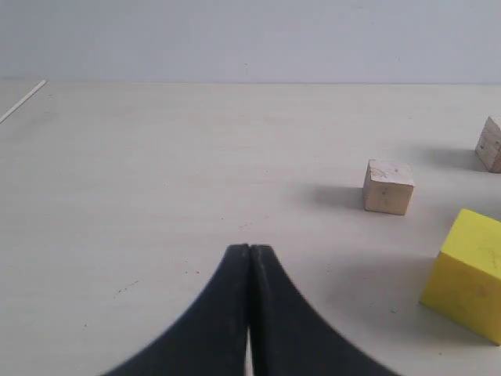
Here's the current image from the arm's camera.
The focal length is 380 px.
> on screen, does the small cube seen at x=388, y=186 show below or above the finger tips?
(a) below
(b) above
(b)
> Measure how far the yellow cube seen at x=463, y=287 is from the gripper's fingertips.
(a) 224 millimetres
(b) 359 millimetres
(a)
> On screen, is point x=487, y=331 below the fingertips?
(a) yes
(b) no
(a)
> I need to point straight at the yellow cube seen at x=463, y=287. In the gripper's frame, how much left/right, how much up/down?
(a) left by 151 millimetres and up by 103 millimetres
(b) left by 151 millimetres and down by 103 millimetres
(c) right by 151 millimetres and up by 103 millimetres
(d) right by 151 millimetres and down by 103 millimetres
(d)
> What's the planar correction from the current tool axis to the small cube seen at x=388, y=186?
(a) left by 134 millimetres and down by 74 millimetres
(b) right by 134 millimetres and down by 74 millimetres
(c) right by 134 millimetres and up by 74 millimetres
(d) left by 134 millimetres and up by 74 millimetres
(b)
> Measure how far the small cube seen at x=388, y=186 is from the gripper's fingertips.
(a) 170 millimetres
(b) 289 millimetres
(b)
